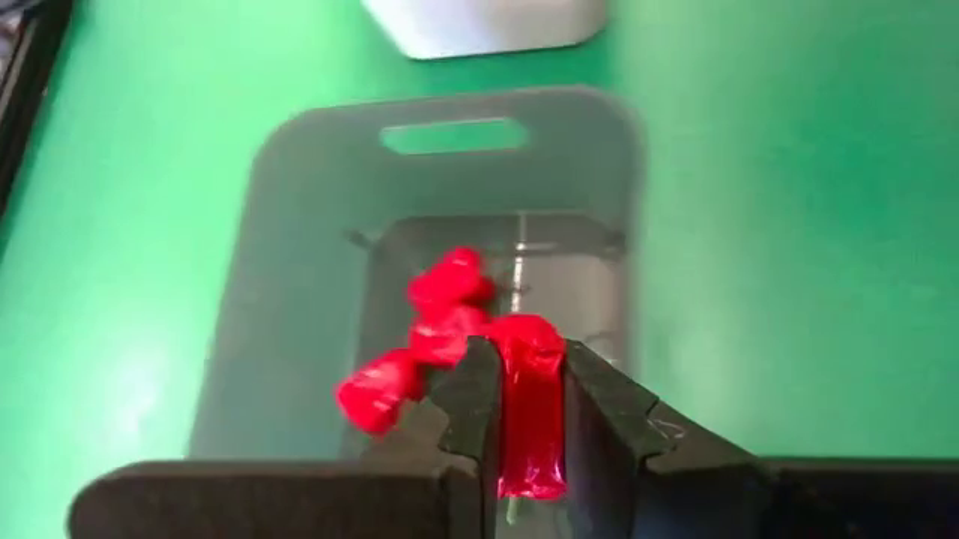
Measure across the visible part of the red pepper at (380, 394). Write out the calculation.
Actual size ≈ 3.3 cm
Edges: (348, 416), (416, 371)
Apparent size = √((416 − 348)² + (416 − 371)²) = 82 px
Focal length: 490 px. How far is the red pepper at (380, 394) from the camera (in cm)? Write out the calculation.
Distance from the camera = focal length × actual size / apparent size = 490 × 3.3 / 82 = 19.7 cm
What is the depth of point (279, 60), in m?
0.314
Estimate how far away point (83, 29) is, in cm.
37.6
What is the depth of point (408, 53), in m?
0.276
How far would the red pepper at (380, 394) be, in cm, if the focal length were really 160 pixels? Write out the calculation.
Distance from the camera = focal length × actual size / apparent size = 160 × 3.3 / 82 = 6.4 cm
